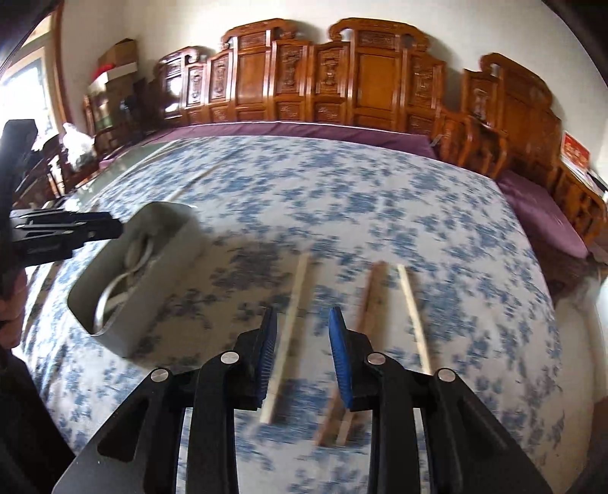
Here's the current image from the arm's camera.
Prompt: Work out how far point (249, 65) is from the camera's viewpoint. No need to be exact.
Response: 100 cm

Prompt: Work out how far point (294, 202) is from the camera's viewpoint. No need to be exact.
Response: 36 cm

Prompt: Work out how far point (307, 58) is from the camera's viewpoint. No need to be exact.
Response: 91 cm

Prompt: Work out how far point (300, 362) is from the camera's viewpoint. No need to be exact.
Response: 20 cm

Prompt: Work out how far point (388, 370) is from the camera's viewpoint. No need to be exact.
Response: 7 cm

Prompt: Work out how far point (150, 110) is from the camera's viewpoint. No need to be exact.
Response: 134 cm

